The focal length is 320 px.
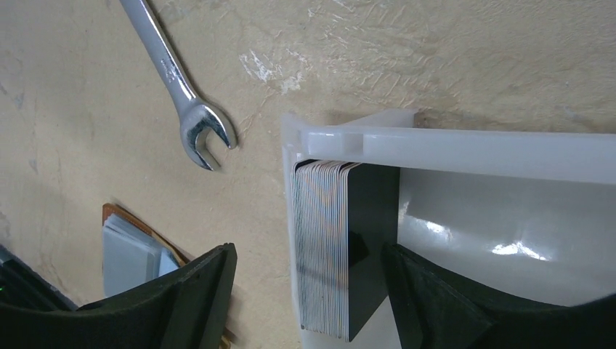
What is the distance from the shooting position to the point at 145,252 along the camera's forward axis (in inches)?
10.81

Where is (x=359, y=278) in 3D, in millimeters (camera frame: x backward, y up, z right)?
(-144, -45, 21)

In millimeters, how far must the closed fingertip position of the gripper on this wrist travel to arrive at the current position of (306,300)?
31

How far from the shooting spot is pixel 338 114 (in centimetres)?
17.8

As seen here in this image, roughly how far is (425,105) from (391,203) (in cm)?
5.3

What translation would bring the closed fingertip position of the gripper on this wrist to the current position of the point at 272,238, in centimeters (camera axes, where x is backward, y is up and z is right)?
(-7.7, -1.6, -2.7)

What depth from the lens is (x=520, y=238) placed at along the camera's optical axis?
0.153 m

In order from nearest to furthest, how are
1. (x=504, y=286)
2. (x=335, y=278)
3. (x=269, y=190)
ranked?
(x=335, y=278), (x=504, y=286), (x=269, y=190)

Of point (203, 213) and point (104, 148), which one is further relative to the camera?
point (104, 148)

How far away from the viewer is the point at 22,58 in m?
0.300

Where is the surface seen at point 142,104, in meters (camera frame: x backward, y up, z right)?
(-0.245, 0.058, -0.134)

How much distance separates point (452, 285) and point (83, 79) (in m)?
0.322

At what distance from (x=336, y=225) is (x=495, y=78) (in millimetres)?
97

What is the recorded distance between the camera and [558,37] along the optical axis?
126mm

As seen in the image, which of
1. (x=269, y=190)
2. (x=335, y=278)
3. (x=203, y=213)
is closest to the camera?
(x=335, y=278)

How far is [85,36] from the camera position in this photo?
0.829 ft

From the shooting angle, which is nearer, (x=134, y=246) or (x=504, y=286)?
(x=504, y=286)

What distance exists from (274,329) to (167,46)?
0.225 m

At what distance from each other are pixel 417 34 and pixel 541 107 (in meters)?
0.064

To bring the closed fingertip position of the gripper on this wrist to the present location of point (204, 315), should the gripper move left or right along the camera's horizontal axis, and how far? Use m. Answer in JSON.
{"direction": "left", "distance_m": 0.034}

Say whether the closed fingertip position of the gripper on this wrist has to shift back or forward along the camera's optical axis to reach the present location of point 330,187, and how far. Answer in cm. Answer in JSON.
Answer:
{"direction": "back", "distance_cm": 2.3}

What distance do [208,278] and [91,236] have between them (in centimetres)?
31.2

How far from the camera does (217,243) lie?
252 mm

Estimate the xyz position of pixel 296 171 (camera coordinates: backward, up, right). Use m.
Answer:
(-0.130, 0.003, -0.007)

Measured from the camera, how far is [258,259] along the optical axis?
23.7 centimetres

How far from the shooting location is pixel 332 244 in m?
0.133

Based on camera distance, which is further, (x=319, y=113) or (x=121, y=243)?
(x=121, y=243)
